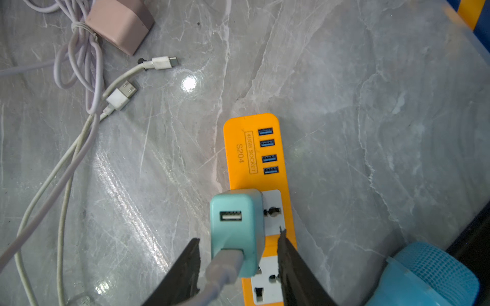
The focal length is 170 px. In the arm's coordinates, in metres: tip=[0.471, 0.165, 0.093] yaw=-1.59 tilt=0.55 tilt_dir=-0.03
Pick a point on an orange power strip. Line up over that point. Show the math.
Orange power strip: at (238, 158)
Going straight down, the gripper lands at: (240, 247)
Error right in the picture ≈ -0.003 m
Error up in the picture ≈ 0.047 m
Picture right, in the arm's axes = (cos(yaw), sin(yaw)) = (cos(-1.59), sin(-1.59)) = (-0.019, -1.000)
Picture up, in the arm's axes = (-sin(yaw), cos(yaw)) = (1.000, -0.019)
Move = error right · picture right + error up · picture up = -0.003 · (-0.019, -1.000) + 0.047 · (1.000, -0.019) = (0.047, 0.002) m
Goal = tip + move = (0.471, 0.165) + (0.047, 0.002) = (0.518, 0.167) m
Length of the move = √(0.047² + 0.002²) = 0.047 m
Already lined up (within 0.02 m)? 0.047 ≥ 0.02, so no
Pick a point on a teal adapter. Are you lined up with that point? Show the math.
Teal adapter: at (237, 220)
Going straight down, the gripper lands at: (240, 247)
Error right in the picture ≈ -0.002 m
Error up in the picture ≈ 0.014 m
Picture right, in the arm's axes = (cos(yaw), sin(yaw)) = (cos(-1.59), sin(-1.59)) = (-0.019, -1.000)
Picture up, in the arm's axes = (-sin(yaw), cos(yaw)) = (1.000, -0.019)
Move = error right · picture right + error up · picture up = -0.002 · (-0.019, -1.000) + 0.014 · (1.000, -0.019) = (0.014, 0.002) m
Goal = tip + move = (0.471, 0.165) + (0.014, 0.002) = (0.485, 0.167) m
Length of the move = √(0.014² + 0.002²) = 0.014 m
Lined up (within 0.02 m)? 0.014 < 0.02, so yes
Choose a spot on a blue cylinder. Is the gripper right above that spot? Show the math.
Blue cylinder: at (429, 275)
Going straight down, the gripper lands at: (240, 247)
Error right in the picture ≈ 0.145 m
Error up in the picture ≈ -0.034 m
Picture right, in the arm's axes = (cos(yaw), sin(yaw)) = (cos(-1.59), sin(-1.59)) = (-0.019, -1.000)
Picture up, in the arm's axes = (-sin(yaw), cos(yaw)) = (1.000, -0.019)
Move = error right · picture right + error up · picture up = 0.145 · (-0.019, -1.000) + (-0.034) · (1.000, -0.019) = (-0.037, -0.144) m
Goal = tip + move = (0.471, 0.165) + (-0.037, -0.144) = (0.434, 0.021) m
Length of the move = √((-0.037)² + (-0.144)²) = 0.149 m
Lined up (within 0.02 m)? 0.149 ≥ 0.02, so no
